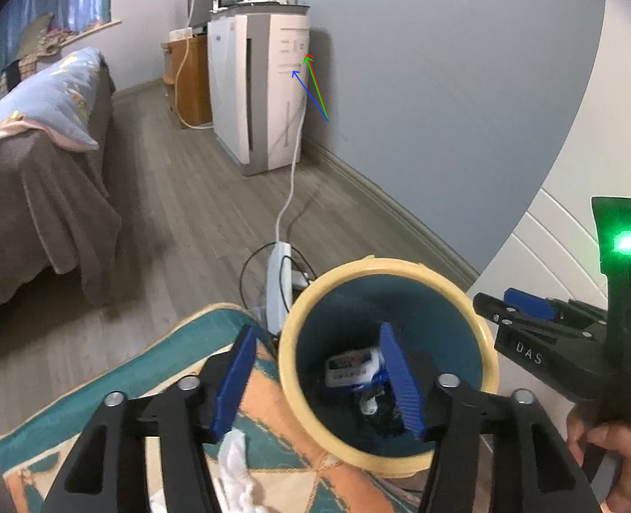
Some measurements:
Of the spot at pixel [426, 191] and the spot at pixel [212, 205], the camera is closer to the spot at pixel [426, 191].
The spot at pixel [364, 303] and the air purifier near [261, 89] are 69.8cm apart.
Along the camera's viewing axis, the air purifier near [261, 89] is 70.1cm out.
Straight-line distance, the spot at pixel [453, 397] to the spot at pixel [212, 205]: 84.5cm.
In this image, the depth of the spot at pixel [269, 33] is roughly 57.0cm.
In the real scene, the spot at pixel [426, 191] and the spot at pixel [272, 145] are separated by 53.4cm, point to point.
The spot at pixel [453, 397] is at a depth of 6.0cm.
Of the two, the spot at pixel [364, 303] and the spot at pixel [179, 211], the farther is the spot at pixel [179, 211].
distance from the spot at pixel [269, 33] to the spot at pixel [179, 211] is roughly 60.5cm
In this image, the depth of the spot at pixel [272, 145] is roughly 87.3cm.
